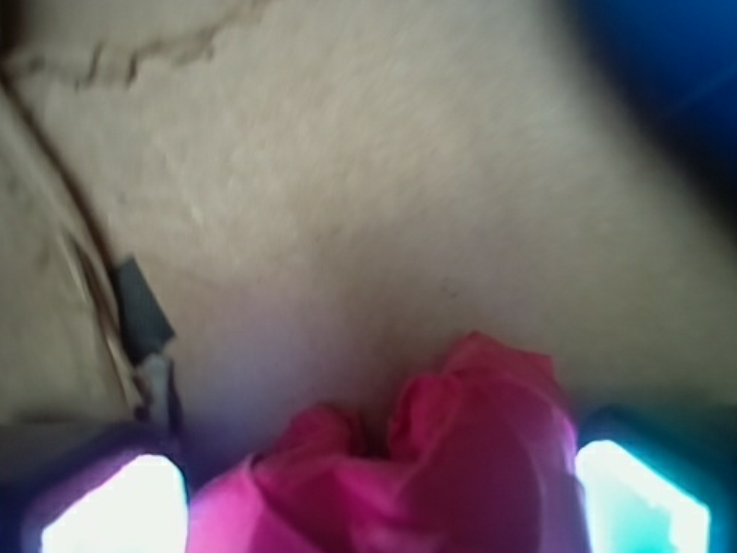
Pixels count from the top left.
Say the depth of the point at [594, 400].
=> Around 7.6 centimetres
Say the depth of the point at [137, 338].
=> Around 7.1 centimetres
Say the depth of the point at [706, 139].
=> Around 7.3 centimetres
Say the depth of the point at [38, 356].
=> Around 7.0 centimetres
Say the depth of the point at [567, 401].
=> Around 7.5 centimetres
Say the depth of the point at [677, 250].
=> Around 7.5 centimetres
